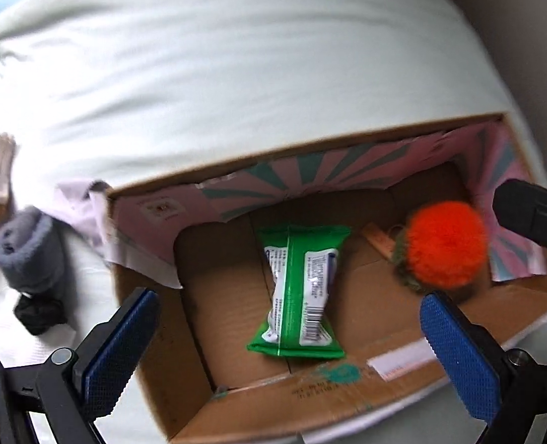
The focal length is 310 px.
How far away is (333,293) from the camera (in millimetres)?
264

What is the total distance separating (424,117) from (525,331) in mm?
244

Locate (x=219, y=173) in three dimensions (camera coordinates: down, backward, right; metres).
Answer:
(-0.030, -0.192, -0.034)

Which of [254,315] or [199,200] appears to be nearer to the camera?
[199,200]

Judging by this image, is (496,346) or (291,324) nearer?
(496,346)

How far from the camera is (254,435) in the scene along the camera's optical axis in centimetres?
15.6

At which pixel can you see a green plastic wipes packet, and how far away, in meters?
(301,293), 0.224 meters

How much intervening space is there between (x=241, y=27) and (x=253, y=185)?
0.234 metres

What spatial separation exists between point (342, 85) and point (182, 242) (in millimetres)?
230

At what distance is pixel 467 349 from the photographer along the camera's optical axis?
7.3cm

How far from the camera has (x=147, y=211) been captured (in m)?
0.212

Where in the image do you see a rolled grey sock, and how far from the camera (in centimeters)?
[27, 248], 21.6 centimeters

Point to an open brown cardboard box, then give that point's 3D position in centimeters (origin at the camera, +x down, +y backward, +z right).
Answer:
(342,394), at (11.4, -17.8, 4.3)

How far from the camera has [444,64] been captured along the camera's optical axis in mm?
314

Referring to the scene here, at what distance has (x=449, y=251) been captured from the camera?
209 millimetres

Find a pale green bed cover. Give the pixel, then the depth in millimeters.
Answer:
[216,72], 310 millimeters

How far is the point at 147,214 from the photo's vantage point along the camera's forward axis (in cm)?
21.4

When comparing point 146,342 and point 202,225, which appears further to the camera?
point 202,225

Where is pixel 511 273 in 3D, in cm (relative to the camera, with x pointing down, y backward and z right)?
(5.1, -22.0, 21.7)

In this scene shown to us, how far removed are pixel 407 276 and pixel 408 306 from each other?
0.095ft

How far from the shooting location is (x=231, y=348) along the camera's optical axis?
0.831 feet
